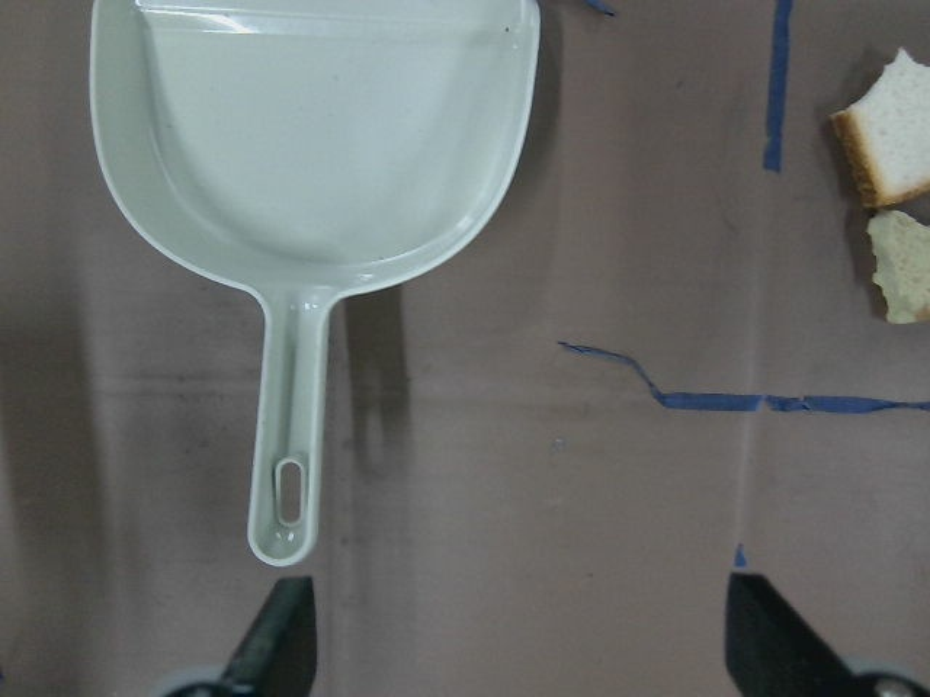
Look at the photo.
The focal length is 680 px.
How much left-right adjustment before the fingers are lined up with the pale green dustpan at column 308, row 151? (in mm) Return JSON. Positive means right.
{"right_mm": -103}
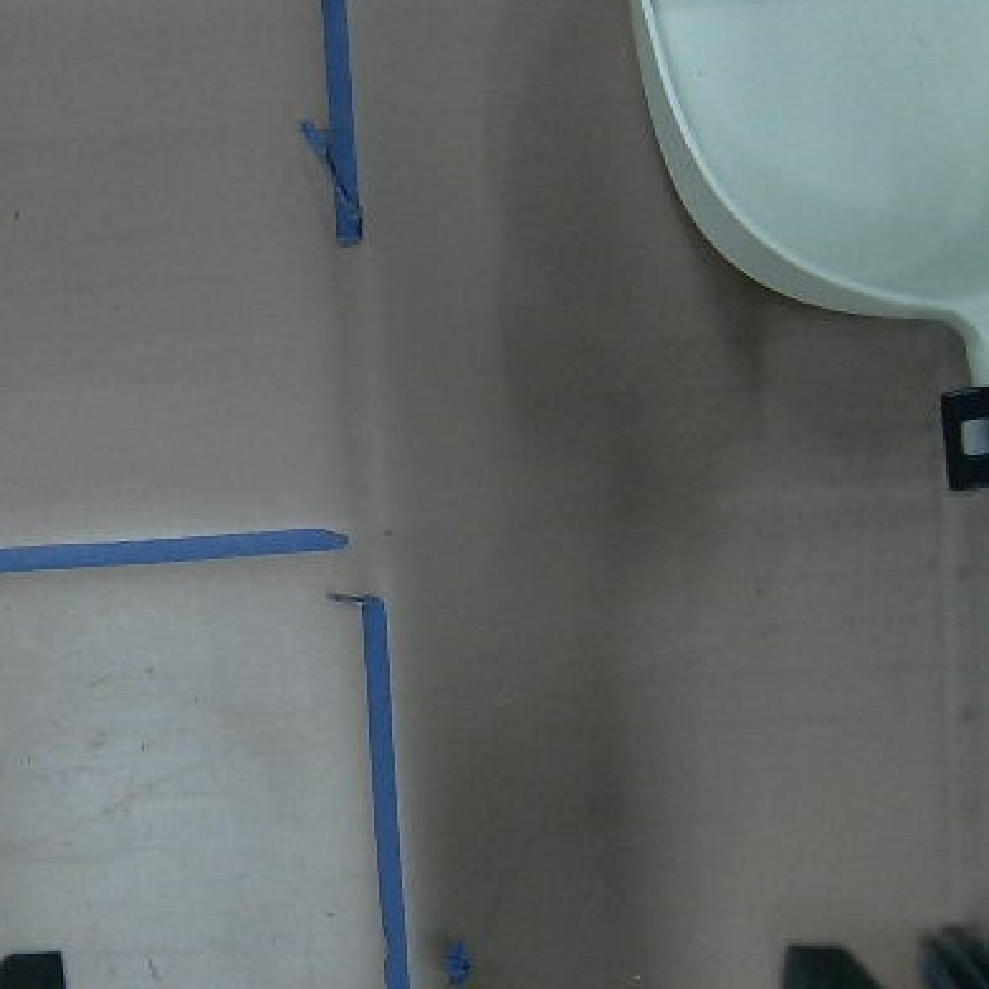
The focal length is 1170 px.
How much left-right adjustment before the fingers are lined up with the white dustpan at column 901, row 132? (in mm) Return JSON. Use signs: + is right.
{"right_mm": 213}
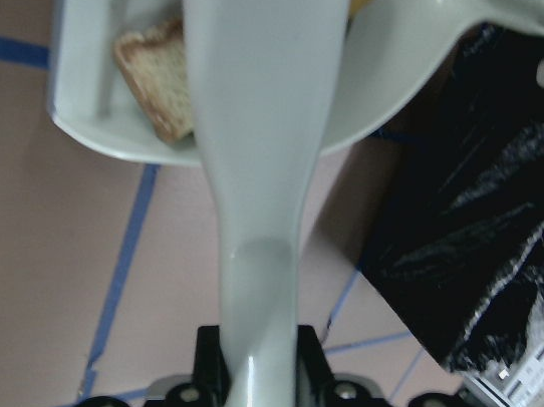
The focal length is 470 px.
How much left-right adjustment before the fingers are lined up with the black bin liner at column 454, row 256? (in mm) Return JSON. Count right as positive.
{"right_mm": 159}
